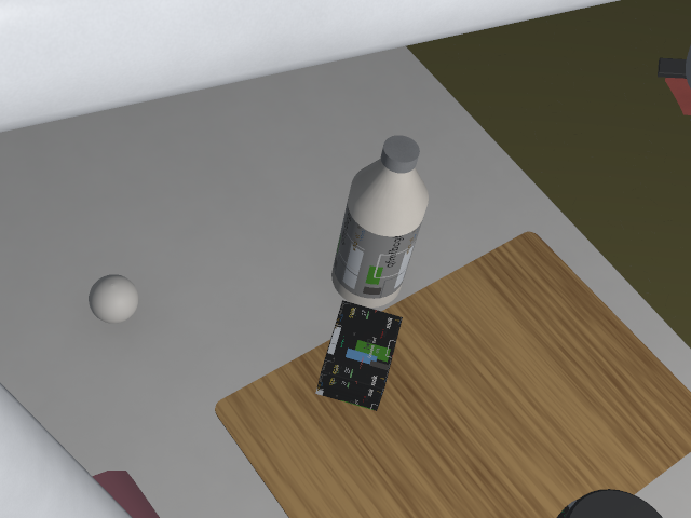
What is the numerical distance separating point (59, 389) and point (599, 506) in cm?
44.6

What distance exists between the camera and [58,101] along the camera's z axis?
0.771ft

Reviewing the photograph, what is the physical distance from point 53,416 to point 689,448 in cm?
55.2

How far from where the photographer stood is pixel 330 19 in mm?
273

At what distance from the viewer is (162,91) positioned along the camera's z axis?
258mm

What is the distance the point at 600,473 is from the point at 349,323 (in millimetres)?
252

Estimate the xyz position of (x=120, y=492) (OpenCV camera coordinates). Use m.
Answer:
(-0.130, 0.135, 0.589)

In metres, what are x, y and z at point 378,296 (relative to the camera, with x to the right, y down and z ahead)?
(0.030, 0.034, 0.938)

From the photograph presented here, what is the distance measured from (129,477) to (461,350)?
40.5cm

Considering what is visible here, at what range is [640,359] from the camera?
0.96 meters

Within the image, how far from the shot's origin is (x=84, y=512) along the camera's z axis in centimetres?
44.1

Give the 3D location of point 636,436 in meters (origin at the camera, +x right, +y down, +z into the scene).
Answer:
(0.259, 0.158, 0.907)

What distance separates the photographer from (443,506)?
84.1cm

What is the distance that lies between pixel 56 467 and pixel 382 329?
1.661 ft

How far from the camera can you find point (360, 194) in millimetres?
856

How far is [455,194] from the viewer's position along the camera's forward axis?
1052 mm

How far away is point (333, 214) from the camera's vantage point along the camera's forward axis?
1.01 m
